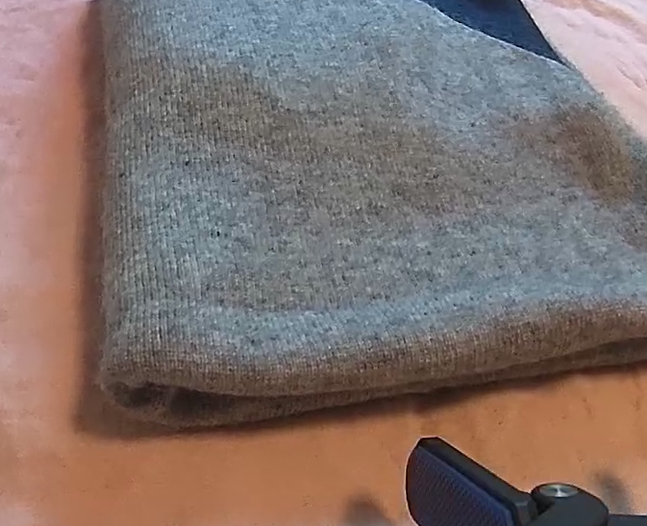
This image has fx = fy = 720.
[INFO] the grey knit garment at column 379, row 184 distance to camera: 8.4 inches
